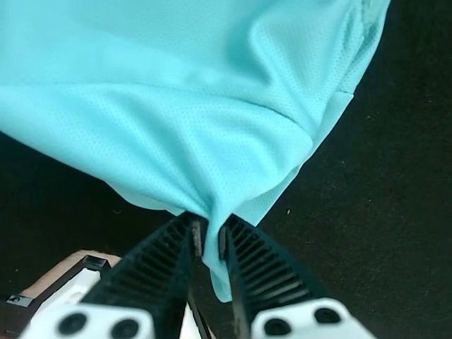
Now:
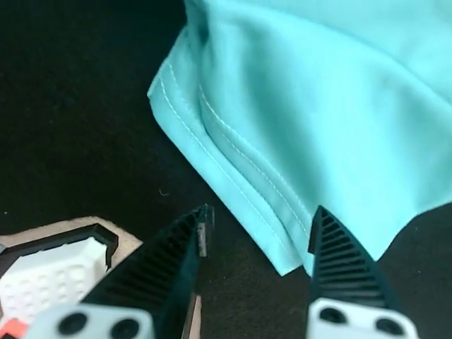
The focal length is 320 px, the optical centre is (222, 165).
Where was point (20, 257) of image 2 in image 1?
[42, 302]
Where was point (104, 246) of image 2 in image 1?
[97, 272]
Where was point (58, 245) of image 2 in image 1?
[64, 283]
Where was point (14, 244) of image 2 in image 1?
[38, 294]
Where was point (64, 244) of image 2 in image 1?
[68, 281]
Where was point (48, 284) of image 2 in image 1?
hidden
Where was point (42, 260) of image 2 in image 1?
[55, 298]
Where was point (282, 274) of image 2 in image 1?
hidden
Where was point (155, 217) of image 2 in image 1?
[124, 234]
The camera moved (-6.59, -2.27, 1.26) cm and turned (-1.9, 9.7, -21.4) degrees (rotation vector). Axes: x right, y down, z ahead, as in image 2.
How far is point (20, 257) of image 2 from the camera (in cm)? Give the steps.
Same point in image 1: (42, 302)
Lens distortion: small
Without the rotation = (42, 302) rotated by (1.9, -9.7, 21.4) degrees = (-77, 213)
Disparity in x = -77 - 20 = -97 px
Pixels from centre = -77 - 222 = -299 px
Depth = (focal length * move right - pixels from centre * move ahead) / disparity = (320 * (-6.59) - (-299) * 1.26) / (-97) = (-2108.8 - (-376.74)) / (-97) = -1732.06 / (-97) = 17.9 cm
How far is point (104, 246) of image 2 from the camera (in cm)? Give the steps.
Same point in image 1: (97, 272)
Lens distortion: small
Without the rotation = (97, 272) rotated by (1.9, -9.7, 21.4) degrees = (-1, 202)
Disparity in x = -1 - 104 = -105 px
Pixels from centre = -1 - 222 = -223 px
Depth = (focal length * move right - pixels from centre * move ahead) / disparity = (320 * (-6.59) - (-223) * 1.26) / (-105) = (-2108.8 - (-280.98)) / (-105) = -1827.82 / (-105) = 17.4 cm
